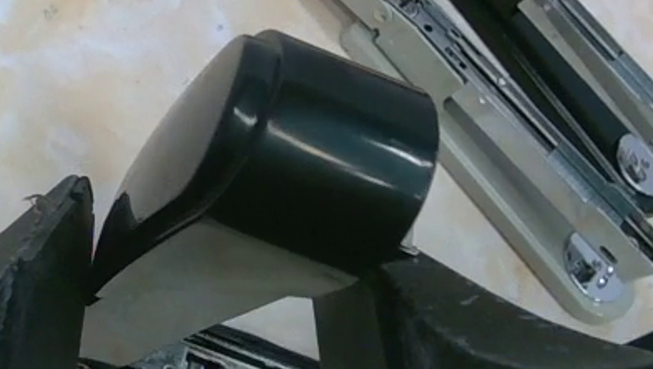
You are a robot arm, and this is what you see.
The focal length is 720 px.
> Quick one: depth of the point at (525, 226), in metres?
0.301 m from the camera.
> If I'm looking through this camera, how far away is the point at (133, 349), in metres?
It's roughly 0.172 m from the lens.
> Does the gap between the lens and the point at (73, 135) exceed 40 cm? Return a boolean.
false
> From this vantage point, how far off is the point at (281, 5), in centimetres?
It's about 29.4 cm away.
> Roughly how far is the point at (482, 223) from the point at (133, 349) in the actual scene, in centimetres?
Roughly 16.9 cm.
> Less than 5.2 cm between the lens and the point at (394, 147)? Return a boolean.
false
